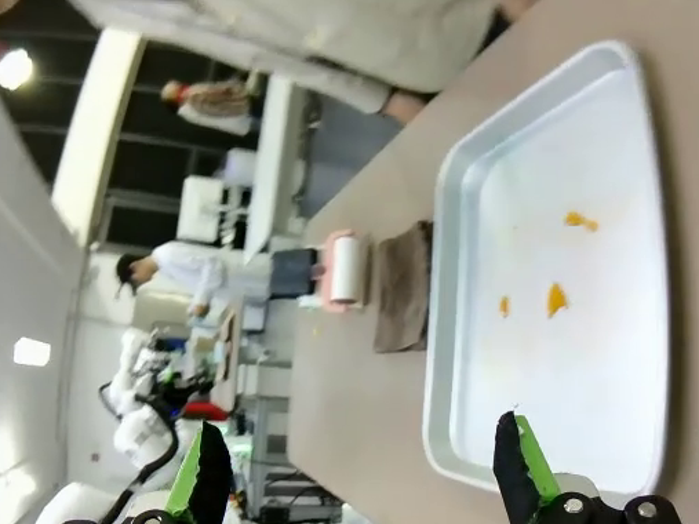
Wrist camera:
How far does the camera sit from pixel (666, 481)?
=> 25.8 centimeters
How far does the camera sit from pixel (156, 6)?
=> 63.3 centimeters
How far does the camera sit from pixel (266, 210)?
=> 207.5 centimeters
